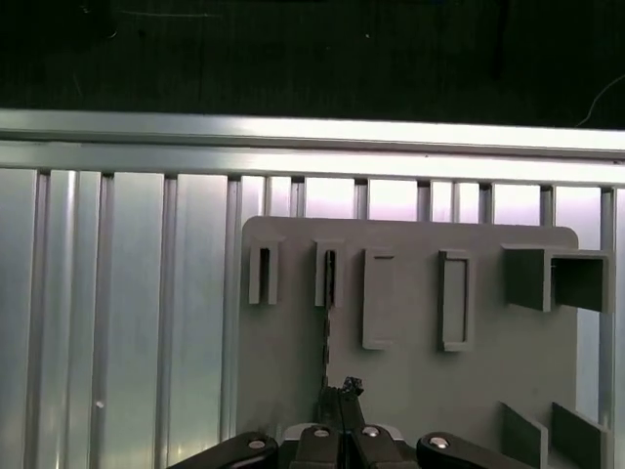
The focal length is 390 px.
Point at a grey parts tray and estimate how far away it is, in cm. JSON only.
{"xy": [454, 318], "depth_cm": 22.6}
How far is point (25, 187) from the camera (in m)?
0.237
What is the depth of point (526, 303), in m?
0.214
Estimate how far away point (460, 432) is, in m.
0.234
